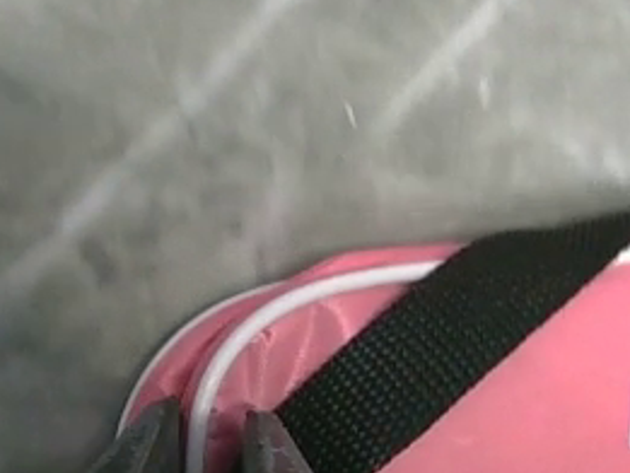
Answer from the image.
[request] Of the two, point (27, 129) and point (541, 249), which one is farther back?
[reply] point (541, 249)
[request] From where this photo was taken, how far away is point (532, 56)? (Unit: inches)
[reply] 7.3
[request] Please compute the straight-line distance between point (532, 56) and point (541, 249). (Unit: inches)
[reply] 1.5
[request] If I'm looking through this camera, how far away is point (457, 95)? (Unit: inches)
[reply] 7.1
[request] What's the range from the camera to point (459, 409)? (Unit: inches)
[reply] 6.8
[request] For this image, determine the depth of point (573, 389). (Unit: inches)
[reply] 7.3
